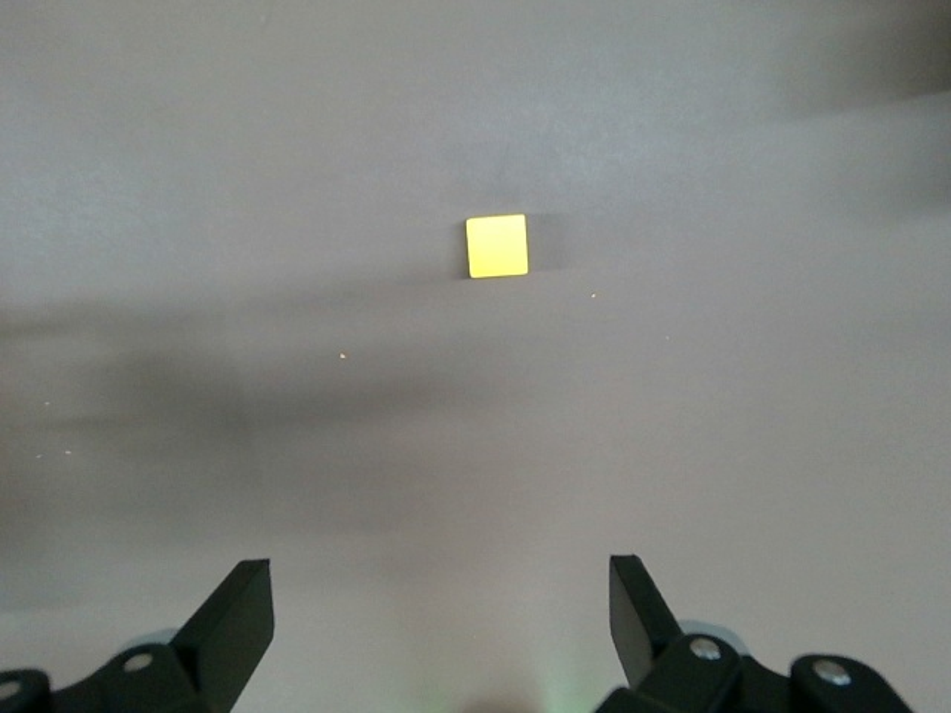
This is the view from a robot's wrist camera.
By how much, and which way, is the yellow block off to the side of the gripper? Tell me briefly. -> 3 cm to the right or so.
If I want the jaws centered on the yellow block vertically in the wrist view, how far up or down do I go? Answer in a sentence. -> Moving 12 cm up aligns it.
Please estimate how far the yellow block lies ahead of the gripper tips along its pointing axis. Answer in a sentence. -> The yellow block is 34 cm ahead.
